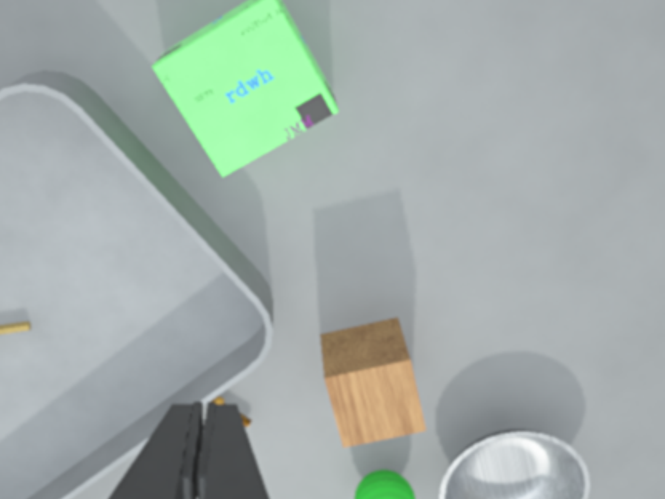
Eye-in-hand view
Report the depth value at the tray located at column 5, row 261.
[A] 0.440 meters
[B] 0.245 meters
A
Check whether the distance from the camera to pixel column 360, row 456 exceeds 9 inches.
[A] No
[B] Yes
B
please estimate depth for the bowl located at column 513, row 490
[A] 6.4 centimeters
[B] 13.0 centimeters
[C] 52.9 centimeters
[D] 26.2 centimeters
C
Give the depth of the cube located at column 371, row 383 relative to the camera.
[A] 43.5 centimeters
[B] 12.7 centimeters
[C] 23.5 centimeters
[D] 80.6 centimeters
A
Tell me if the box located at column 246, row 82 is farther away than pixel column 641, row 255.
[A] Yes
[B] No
B
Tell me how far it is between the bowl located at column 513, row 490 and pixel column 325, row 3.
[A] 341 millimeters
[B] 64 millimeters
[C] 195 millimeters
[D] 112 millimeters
A
